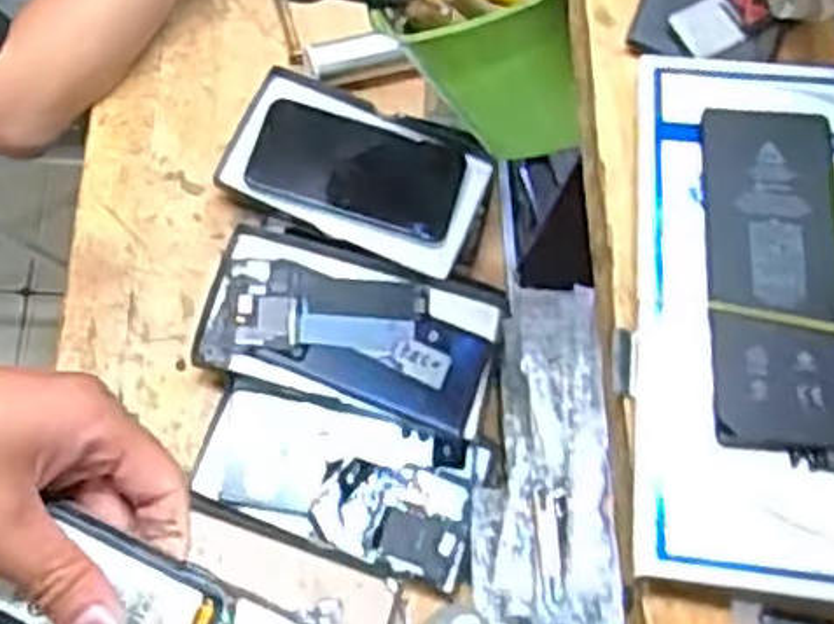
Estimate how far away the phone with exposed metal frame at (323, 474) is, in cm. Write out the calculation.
Edges: (201, 445), (471, 523)
Physical span ≈ 17.7 cm
Apparent span = √((471 - 201)² + (523 - 445)²) = 281 px
Focal length ≈ 1080 px
Depth = focal length · physical span / apparent span = 1080 · 17.7 / 281 = 68.0 cm
